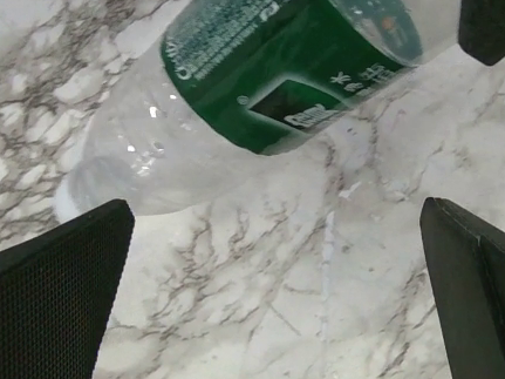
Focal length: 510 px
Along the gripper's pointing direction, the labelled bottle seen at <325, 11> lies ahead of the fingertips by 0.026 m.
To center on the labelled bottle seen at <325, 11>, the arm must translate right.
For the fingertips to be even with the green label seen at <275, 63>, the arm must advance 0.025 m.
To line the gripper up with the green label seen at <275, 63>, it needs to move 0.001 m right.
